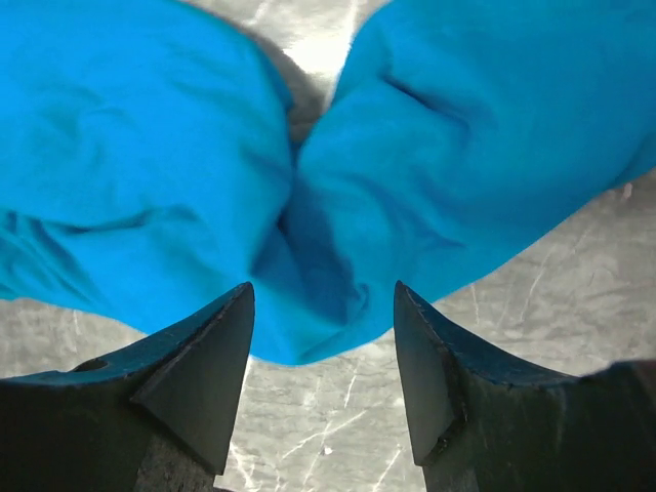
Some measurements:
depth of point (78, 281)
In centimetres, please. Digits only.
26.6
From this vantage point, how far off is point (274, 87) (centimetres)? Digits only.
19.2
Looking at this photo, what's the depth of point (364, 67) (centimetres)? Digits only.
19.4
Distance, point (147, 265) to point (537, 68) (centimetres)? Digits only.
21.7
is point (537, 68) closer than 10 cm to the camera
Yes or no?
no
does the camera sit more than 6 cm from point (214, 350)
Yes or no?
yes
